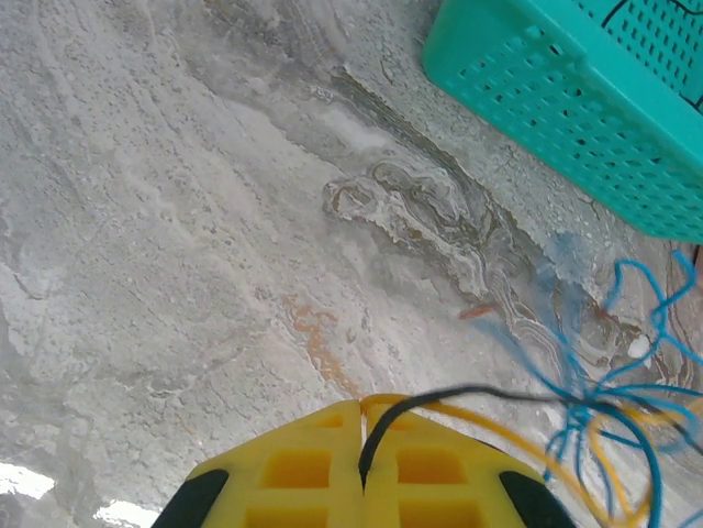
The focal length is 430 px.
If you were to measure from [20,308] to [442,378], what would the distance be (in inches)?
7.50

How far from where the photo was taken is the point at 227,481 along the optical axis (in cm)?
6.1

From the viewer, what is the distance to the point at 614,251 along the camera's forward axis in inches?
10.71

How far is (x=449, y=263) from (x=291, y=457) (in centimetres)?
17.4

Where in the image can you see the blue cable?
(658, 319)

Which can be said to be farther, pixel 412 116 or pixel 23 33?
pixel 412 116

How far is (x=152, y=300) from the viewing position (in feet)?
0.599

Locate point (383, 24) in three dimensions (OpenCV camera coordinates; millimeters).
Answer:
(14, -129, 230)

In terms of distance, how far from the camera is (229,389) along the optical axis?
190mm

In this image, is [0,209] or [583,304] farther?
[583,304]

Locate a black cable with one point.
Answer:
(461, 388)

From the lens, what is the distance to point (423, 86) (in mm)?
235

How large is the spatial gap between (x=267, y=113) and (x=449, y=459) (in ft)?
0.590

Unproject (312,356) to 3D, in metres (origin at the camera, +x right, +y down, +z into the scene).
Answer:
(-0.021, 0.043, 0.204)

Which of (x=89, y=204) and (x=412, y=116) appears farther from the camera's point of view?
(x=412, y=116)

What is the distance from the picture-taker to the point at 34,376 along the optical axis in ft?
0.547

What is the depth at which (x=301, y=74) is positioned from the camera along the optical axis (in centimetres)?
21.2

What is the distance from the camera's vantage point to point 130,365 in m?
0.178
